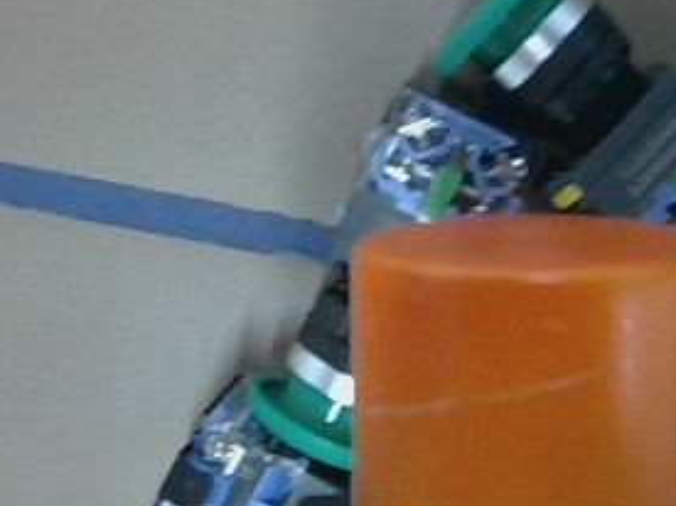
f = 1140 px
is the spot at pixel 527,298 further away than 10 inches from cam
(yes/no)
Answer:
No
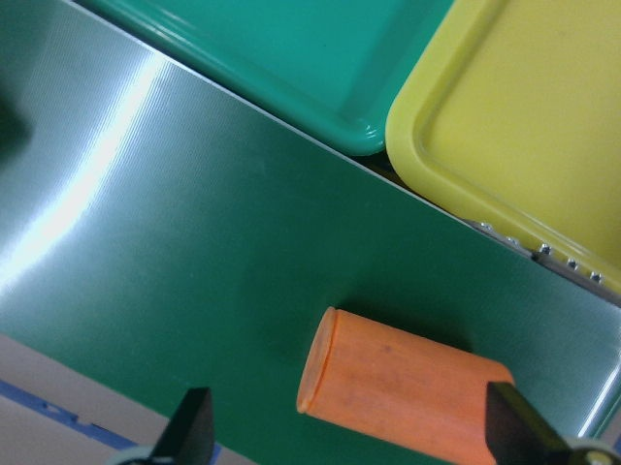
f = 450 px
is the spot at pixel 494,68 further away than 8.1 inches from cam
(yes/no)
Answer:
Yes
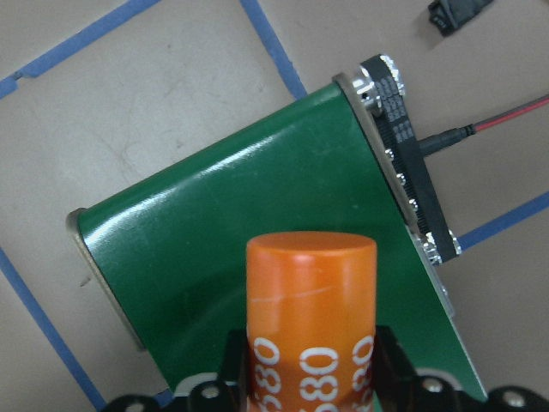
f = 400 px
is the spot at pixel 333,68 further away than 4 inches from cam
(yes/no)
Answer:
Yes
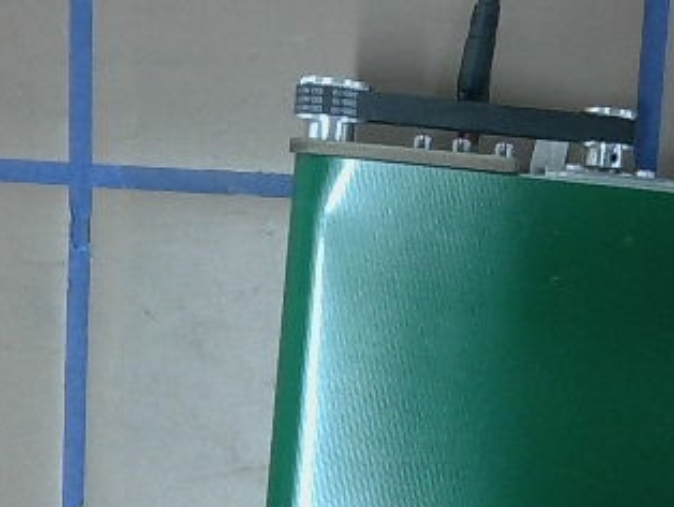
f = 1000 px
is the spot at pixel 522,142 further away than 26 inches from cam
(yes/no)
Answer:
No
